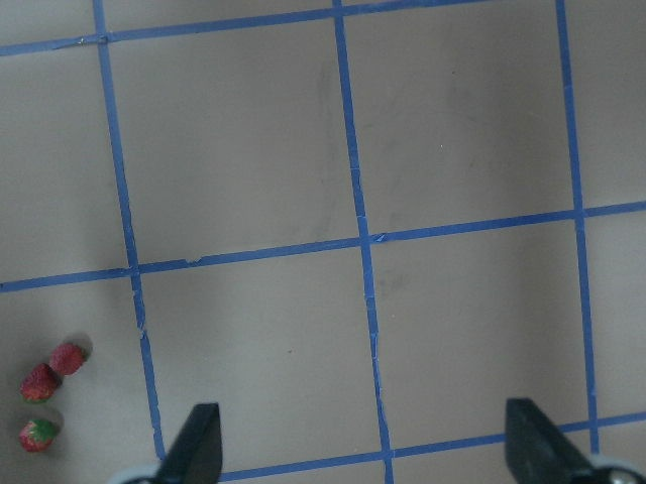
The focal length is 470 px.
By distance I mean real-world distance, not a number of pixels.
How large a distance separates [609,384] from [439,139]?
33.6 cm

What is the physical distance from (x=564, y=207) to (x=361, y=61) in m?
0.27

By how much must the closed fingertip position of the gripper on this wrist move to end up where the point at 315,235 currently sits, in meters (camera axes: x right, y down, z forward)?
(-0.022, -0.067, 0.334)

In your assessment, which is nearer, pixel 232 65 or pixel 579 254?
pixel 232 65

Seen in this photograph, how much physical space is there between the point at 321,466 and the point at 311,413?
0.06 meters

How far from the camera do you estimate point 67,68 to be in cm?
46.7

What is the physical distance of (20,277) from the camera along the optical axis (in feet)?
1.58

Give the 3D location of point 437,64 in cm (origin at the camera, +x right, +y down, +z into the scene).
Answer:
(11.8, -18.7, 48.7)

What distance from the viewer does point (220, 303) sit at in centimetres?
49.5

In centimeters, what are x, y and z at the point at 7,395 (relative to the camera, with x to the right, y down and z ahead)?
(-33.3, 16.0, 49.0)

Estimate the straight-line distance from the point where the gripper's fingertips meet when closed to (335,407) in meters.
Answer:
0.37

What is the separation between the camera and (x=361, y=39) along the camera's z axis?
48.1 cm

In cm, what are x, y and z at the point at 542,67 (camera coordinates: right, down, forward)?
(23.0, -18.7, 49.3)

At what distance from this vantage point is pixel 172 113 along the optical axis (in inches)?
18.77

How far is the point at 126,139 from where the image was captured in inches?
18.75

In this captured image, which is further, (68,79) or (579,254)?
(579,254)

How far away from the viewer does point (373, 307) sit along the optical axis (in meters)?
0.50

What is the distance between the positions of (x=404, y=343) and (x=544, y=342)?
0.16 meters

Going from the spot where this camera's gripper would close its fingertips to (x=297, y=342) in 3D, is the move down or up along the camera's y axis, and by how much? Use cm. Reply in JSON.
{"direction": "down", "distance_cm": 4.8}

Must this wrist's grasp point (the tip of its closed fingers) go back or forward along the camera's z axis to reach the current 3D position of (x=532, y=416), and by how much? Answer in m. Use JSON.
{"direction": "back", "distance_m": 0.030}

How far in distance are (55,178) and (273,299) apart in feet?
0.83

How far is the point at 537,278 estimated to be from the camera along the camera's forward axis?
511 mm

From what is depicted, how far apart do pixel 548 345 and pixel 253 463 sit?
13.74 inches

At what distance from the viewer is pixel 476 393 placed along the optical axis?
51.8 centimetres
